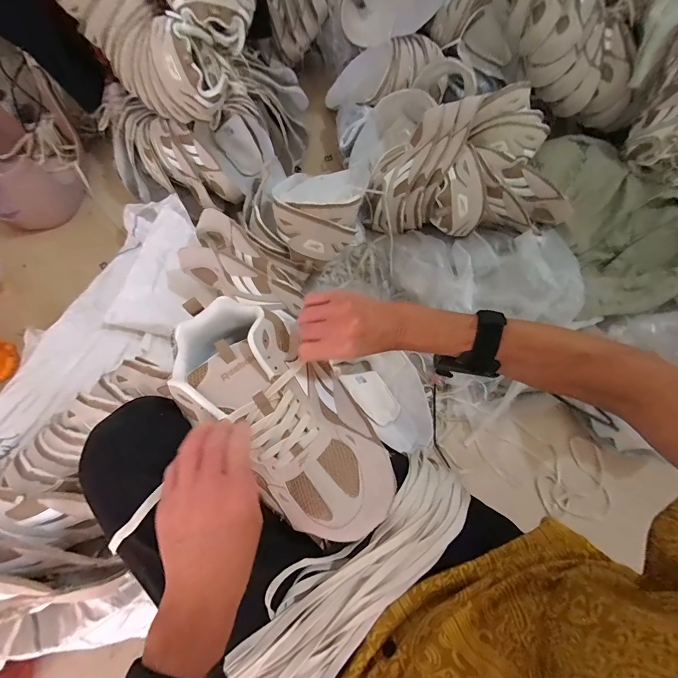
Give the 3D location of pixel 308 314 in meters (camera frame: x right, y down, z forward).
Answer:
(-0.029, -0.023, 0.327)

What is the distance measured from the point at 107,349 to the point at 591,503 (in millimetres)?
974

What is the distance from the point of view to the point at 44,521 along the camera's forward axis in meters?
0.43

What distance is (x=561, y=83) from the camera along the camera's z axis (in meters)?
0.81

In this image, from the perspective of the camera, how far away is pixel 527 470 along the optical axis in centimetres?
68.8

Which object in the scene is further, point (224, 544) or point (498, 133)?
point (498, 133)

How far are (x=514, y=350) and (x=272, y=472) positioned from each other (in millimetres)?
248

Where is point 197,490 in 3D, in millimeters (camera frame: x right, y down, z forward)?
(-98, 105, 235)

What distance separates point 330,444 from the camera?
1.047 feet

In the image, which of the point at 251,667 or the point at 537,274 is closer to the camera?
the point at 251,667

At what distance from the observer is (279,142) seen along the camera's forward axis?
841 millimetres

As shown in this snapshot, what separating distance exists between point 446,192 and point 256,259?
381 millimetres

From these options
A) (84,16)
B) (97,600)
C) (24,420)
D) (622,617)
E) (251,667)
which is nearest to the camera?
(622,617)

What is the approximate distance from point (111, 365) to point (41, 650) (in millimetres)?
412

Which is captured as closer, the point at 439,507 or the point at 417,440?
the point at 439,507

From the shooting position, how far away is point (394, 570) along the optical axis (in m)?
0.30

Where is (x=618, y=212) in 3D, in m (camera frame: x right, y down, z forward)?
(0.593, -0.269, 0.719)

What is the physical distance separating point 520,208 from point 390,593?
2.280 feet

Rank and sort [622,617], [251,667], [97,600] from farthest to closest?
1. [97,600]
2. [251,667]
3. [622,617]

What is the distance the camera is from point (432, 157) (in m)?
0.65

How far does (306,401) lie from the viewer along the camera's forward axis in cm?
33.1

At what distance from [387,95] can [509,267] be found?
1.615 feet

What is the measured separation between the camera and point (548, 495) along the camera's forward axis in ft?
2.21
